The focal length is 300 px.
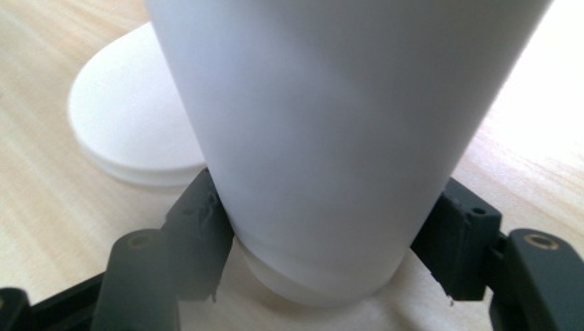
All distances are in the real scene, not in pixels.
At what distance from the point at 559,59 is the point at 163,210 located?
0.726 feet

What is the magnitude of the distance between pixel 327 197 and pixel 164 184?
89mm

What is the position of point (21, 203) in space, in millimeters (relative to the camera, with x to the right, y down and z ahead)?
(-107, 15, 117)

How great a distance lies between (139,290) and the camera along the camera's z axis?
0.051 meters

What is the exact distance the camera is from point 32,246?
108 mm

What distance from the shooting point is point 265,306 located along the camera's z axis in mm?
98

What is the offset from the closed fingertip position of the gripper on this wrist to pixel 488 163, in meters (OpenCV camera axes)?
(0.077, -0.007, 0.017)

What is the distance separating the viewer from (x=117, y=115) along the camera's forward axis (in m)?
0.132

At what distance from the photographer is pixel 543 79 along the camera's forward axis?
0.522 feet

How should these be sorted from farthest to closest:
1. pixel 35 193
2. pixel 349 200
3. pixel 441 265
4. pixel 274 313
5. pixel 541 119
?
pixel 541 119
pixel 35 193
pixel 274 313
pixel 441 265
pixel 349 200

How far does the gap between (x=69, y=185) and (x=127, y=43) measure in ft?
0.274

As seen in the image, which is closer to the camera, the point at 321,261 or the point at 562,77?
the point at 321,261

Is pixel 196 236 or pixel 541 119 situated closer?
pixel 196 236

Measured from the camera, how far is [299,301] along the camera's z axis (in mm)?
91

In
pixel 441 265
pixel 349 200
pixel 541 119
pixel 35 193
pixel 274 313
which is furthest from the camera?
pixel 541 119

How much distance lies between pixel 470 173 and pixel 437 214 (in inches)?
2.50

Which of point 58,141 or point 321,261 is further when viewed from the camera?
point 58,141

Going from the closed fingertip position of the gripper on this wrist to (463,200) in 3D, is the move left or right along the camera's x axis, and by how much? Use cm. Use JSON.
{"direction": "right", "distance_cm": 3.3}

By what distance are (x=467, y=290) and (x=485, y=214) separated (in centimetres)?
1.9

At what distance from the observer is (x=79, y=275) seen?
0.103 meters

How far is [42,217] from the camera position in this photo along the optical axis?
114mm

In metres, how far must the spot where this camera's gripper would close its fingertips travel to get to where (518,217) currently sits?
0.081

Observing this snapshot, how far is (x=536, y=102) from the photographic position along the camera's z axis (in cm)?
15.0

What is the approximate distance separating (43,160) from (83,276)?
0.060 m

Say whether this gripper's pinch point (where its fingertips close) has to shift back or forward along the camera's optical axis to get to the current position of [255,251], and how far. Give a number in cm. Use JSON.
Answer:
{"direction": "back", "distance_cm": 3.7}

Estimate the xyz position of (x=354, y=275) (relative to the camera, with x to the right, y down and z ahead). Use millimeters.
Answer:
(15, 27, 73)

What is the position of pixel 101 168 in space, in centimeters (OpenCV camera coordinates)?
(-8.0, 0.2, 12.6)
